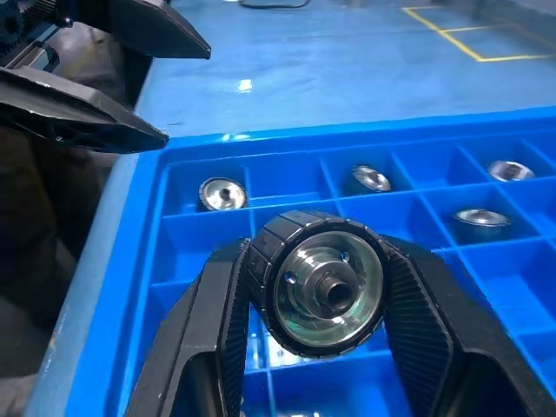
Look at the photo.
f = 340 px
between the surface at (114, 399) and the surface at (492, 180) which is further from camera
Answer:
the surface at (492, 180)
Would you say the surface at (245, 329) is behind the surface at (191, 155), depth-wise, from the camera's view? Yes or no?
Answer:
no
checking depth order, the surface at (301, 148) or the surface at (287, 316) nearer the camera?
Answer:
the surface at (287, 316)
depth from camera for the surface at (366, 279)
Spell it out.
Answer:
three inches
